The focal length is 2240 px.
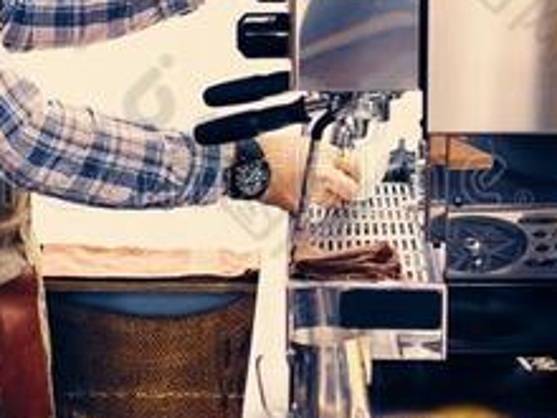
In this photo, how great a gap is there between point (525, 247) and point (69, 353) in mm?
1607

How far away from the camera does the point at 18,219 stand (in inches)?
112

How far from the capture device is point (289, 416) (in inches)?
78.9

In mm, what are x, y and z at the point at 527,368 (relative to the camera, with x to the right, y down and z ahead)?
(247, 158, 2225)

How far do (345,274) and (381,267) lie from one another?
0.14 feet

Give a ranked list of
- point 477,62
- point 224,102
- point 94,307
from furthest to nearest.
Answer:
point 94,307 → point 224,102 → point 477,62

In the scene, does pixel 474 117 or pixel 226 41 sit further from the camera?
pixel 226 41

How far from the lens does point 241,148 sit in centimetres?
257

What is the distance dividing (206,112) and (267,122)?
4.95 feet

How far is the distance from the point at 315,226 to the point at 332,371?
42 centimetres

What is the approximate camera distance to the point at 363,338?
207 centimetres

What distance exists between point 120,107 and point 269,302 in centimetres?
115

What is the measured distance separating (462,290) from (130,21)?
1312 millimetres

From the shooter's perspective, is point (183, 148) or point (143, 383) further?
point (143, 383)

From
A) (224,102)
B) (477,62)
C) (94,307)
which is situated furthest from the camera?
(94,307)

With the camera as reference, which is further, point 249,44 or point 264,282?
point 264,282

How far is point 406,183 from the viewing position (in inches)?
107

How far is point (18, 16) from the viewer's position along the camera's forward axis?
3.28 meters

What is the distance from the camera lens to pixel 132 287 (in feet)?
11.6

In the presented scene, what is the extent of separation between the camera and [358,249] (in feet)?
7.18

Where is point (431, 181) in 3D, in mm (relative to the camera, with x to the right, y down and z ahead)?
(143, -26, 2095)

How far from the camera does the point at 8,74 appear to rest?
260 cm

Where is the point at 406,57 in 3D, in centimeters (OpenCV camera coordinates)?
(12, -14, 202)
